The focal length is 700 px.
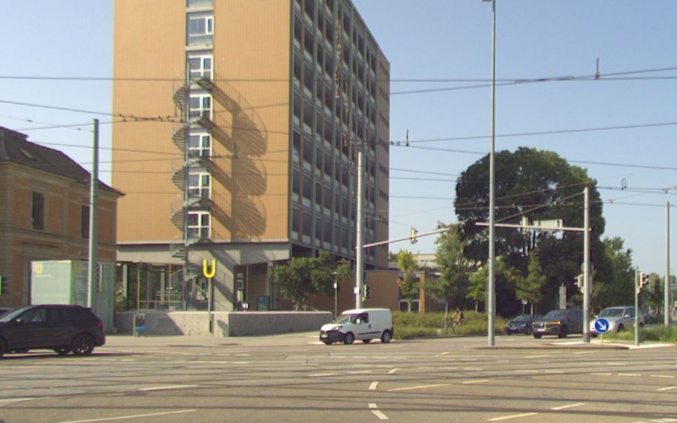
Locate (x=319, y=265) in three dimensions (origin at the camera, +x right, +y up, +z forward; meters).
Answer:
(-1.54, -4.67, 62.93)

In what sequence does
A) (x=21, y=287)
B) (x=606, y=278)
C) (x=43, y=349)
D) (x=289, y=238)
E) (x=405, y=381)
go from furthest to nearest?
(x=606, y=278) → (x=289, y=238) → (x=21, y=287) → (x=43, y=349) → (x=405, y=381)

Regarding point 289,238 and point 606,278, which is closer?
point 289,238

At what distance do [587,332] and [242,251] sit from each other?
40.3 meters

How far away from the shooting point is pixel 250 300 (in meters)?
69.8

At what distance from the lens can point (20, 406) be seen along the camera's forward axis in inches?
481

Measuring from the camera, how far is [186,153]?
219 ft

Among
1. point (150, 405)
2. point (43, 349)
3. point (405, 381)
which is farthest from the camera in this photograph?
point (43, 349)

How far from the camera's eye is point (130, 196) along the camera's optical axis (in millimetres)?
69906

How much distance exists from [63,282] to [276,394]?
31193mm

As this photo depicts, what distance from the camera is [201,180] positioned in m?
68.4

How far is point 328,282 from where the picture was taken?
2456 inches

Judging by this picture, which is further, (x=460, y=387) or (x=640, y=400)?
(x=460, y=387)

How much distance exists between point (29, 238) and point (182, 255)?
1913 centimetres

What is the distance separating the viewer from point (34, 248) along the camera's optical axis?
5012 centimetres

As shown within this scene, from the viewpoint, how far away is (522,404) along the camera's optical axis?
1191 centimetres

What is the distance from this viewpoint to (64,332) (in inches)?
928

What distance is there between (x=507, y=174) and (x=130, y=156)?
39388 mm

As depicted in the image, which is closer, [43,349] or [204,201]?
[43,349]

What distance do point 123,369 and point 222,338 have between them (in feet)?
72.8

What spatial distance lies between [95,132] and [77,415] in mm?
25652

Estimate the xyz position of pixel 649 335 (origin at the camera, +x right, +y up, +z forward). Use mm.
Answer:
(15401, -5949, 33167)

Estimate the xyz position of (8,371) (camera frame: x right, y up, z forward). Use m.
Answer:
(-8.83, -4.23, 19.64)
